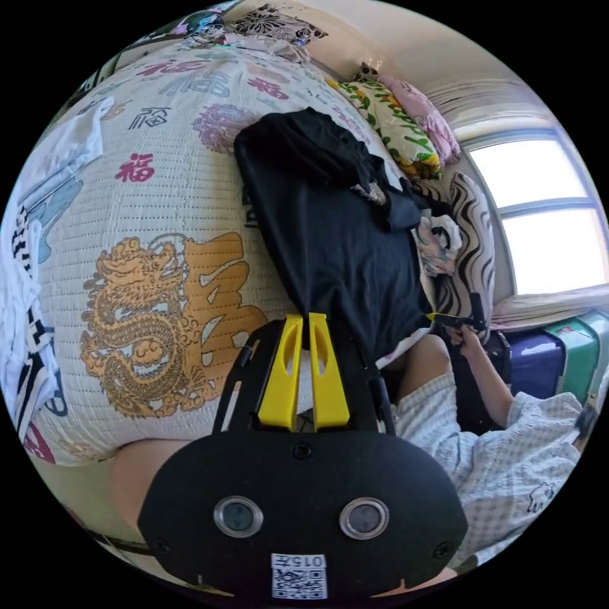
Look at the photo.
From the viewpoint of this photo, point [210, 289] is 166 millimeters away.
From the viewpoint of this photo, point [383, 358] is 386 millimeters away.
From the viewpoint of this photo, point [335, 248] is 279 millimeters away.
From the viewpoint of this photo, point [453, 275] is 665 millimeters away.
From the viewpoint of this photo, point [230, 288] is 180 millimeters away.
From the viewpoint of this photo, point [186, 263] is 150 millimeters away.
